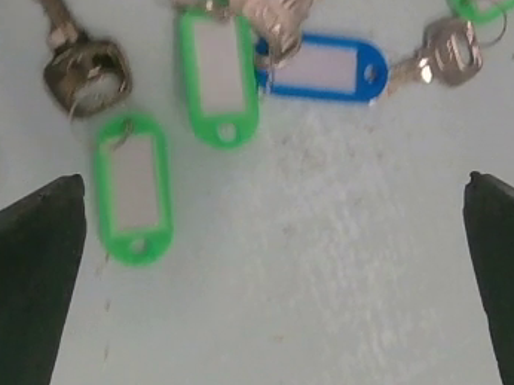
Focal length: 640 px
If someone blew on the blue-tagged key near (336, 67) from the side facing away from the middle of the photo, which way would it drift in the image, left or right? left
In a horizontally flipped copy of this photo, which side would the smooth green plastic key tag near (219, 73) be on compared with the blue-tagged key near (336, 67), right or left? right
